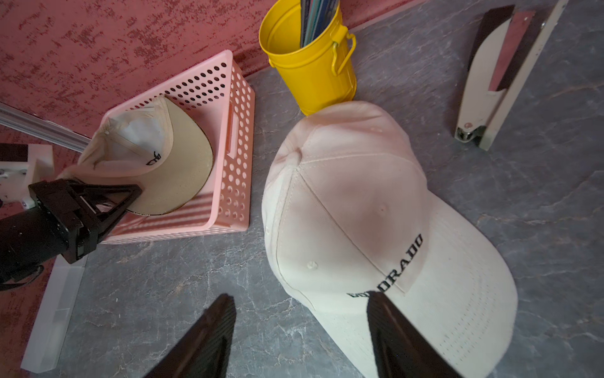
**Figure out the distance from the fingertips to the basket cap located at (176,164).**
about 0.357 m

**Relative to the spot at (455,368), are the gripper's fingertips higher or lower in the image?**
higher

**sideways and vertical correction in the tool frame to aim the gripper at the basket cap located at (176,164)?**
left by 0.214 m / down by 0.048 m

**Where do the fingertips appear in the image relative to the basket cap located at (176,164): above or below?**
below

